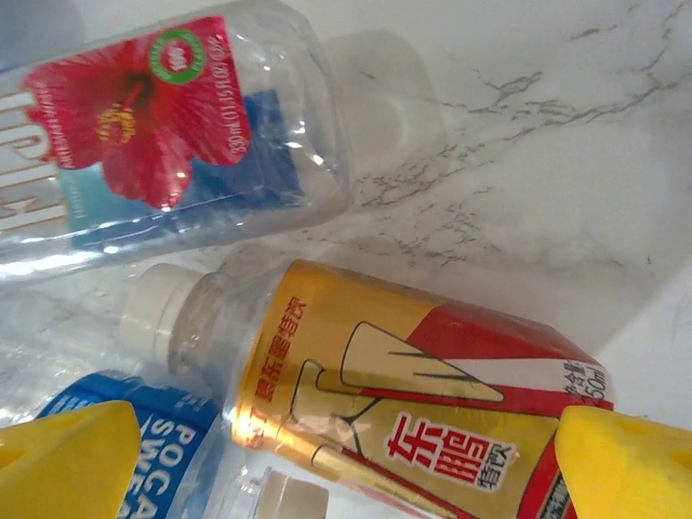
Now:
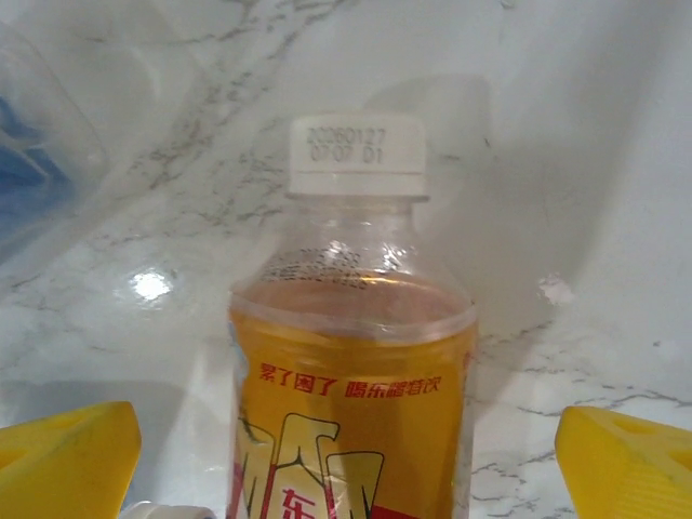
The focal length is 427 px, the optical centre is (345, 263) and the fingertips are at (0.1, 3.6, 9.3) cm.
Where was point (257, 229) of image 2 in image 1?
[439, 268]
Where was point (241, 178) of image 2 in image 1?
[443, 224]
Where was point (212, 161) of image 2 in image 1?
[424, 202]
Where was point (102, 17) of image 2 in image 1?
[380, 62]
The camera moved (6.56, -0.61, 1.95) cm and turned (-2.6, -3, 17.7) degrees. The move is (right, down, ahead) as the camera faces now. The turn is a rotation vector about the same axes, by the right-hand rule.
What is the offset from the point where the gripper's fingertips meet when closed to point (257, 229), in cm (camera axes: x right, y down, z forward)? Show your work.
Match in image 1: (439, 268)
Lens distortion: small
Corrected for the turn = (439, 268) rotated by (2.6, 3, -17.7) degrees = (457, 216)
Shift in x = 457 - 257 = 200 px
Pixels from centre = 457 - 345 = 112 px
Depth = (focal length * move right - pixels from centre * move ahead) / shift = (427 * 6.56 - 112 * 1.95) / 200 = (2801.12 - 218.4) / 200 = 2582.72 / 200 = 12.9 cm
Right of the camera = (x - centre x) * depth / focal length = (257 - 345) * 12.9 / 427 = -2.7 cm
Down from the camera = (y - centre y) * depth / focal length = (229 - 263) * 12.9 / 427 = -1.0 cm
From the fingertips = (right, down, depth) - fingertips = (-2.7, -1.0, 12.9) - (0.1, 3.6, 9.3) = (-2.8, -4.6, 3.6) cm
Between the fingers? no
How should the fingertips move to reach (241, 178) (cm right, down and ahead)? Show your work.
Match in image 1: (443, 224)
Lens distortion: small
Corrected for the turn = (443, 224) rotated by (2.6, 3, -17.7) degrees = (447, 172)
Shift in x = 447 - 241 = 206 px
Pixels from centre = 447 - 345 = 102 px
Depth = (focal length * move right - pixels from centre * move ahead) / shift = (427 * 6.56 - 102 * 1.95) / 206 = (2801.12 - 198.9) / 206 = 2602.22 / 206 = 12.6 cm
Right of the camera = (x - centre x) * depth / focal length = (241 - 345) * 12.6 / 427 = -3.1 cm
Down from the camera = (y - centre y) * depth / focal length = (178 - 263) * 12.6 / 427 = -2.5 cm
From the fingertips = (right, down, depth) - fingertips = (-3.1, -2.5, 12.6) - (0.1, 3.6, 9.3) = (-3.2, -6.1, 3.3) cm
Between the fingers? no
